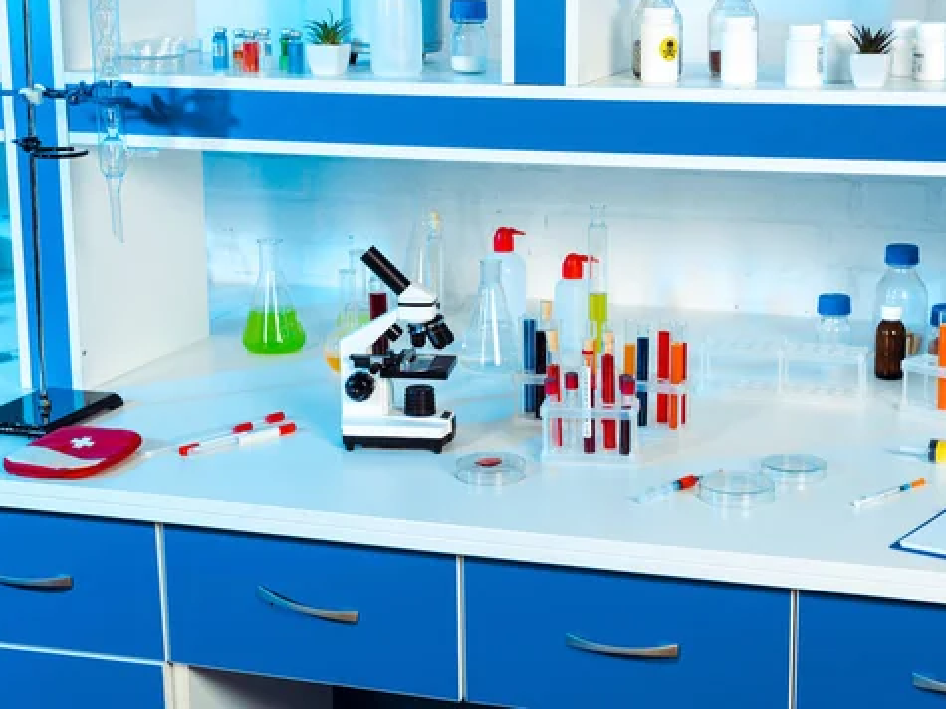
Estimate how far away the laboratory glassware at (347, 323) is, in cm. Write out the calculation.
Edge pixels: (358, 270), (337, 373)
Actual size ~ 16.5 cm
Apparent size = sqrt((358 - 337)**2 + (373 - 270)**2) = 105 px
Focal length ~ 1540 px
Depth = focal length * actual size / apparent size = 1540 * 16.5 / 105 = 242.0 cm
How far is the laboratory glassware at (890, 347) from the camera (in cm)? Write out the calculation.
Edge pixels: (892, 305), (889, 380)
Actual size ~ 11.2 cm
Apparent size = sqrt((892 - 889)**2 + (380 - 305)**2) = 75 px
Depth = focal length * actual size / apparent size = 1540 * 11.2 / 75 = 230.0 cm
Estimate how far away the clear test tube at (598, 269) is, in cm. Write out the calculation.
Edge pixels: (597, 204), (597, 346)
Actual size ~ 22.6 cm
Apparent size = 346 - 204 = 142 px
Depth = focal length * actual size / apparent size = 1540 * 22.6 / 142 = 245.1 cm
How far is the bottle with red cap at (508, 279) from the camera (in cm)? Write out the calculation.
Edge pixels: (513, 226), (516, 322)
Actual size ~ 15.3 cm
Apparent size = sqrt((516 - 513)**2 + (322 - 226)**2) = 96 px
Depth = focal length * actual size / apparent size = 1540 * 15.3 / 96 = 245.4 cm
